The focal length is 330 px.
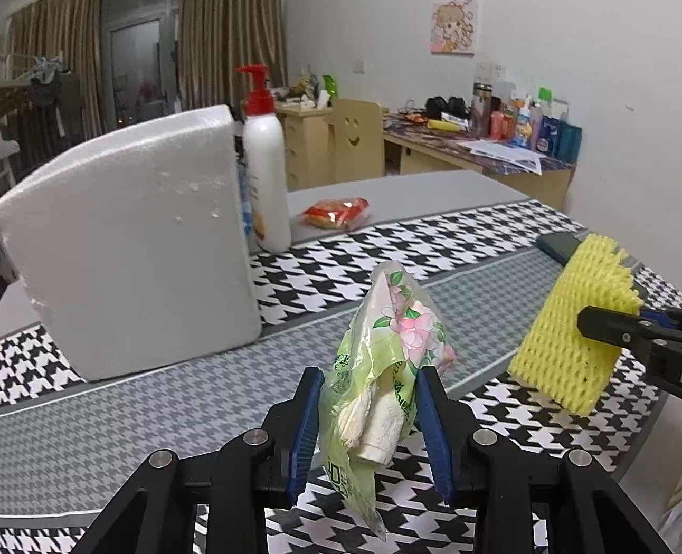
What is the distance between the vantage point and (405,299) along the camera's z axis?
0.425ft

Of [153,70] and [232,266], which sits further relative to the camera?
[153,70]

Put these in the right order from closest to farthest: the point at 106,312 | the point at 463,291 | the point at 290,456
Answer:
the point at 290,456
the point at 106,312
the point at 463,291

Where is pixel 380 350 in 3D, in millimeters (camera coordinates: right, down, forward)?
(13, 24, 103)

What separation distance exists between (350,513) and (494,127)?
125.9 cm

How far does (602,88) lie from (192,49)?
3554 millimetres

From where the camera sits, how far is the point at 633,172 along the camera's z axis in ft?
2.325

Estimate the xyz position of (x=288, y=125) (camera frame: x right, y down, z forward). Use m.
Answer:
(-0.343, -0.949, 1.874)

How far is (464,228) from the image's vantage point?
0.400 meters

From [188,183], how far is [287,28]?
3814mm

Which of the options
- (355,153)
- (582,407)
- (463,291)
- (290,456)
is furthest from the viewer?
(355,153)

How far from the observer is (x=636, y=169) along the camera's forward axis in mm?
691

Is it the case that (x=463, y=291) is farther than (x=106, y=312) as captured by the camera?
Yes

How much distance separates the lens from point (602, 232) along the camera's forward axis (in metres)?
0.886

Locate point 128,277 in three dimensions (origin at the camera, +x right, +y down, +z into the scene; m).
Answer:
(-0.133, -0.001, 0.171)

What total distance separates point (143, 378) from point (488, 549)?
247 millimetres

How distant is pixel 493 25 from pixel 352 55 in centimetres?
125.9

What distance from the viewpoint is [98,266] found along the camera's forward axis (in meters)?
0.158

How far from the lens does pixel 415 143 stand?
2.913ft

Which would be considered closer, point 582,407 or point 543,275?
point 582,407

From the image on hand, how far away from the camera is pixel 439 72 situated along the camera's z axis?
1353 millimetres

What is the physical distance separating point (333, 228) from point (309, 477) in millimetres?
289

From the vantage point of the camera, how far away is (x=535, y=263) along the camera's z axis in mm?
332
